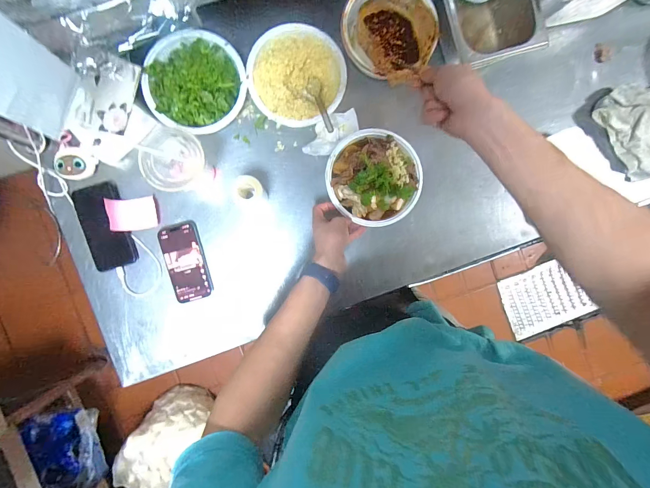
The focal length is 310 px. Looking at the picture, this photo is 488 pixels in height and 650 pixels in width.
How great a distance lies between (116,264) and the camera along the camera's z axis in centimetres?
59.1

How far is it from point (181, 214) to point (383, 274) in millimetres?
411

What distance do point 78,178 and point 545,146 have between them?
28.26 inches

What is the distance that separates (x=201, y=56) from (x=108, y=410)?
4.353 feet

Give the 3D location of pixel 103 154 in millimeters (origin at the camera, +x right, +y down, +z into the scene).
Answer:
(-396, -161, 562)

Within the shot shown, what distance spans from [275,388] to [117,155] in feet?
1.676

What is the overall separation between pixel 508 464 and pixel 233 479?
0.224 m

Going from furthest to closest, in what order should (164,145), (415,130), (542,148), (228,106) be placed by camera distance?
(415,130)
(228,106)
(164,145)
(542,148)

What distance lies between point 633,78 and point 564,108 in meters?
0.144

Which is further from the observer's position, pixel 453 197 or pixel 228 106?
pixel 453 197

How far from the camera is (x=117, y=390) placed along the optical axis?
124.9cm

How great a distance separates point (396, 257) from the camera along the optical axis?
63.8 cm

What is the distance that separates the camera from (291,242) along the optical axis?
2.078 feet

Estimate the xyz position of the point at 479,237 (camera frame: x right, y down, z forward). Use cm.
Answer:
(31.3, -1.4, 63.8)

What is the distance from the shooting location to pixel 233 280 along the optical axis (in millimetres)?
614

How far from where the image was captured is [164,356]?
0.609 m

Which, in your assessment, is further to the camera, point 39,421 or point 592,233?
point 39,421

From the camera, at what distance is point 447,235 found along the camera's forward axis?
64.2 cm

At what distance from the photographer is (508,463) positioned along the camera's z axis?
7.73 inches

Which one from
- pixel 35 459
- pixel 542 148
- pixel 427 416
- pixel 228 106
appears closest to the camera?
pixel 427 416

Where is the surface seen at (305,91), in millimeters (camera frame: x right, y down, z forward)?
(-36, -287, 590)

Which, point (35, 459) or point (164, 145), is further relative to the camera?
point (35, 459)

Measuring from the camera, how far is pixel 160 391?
52.81 inches
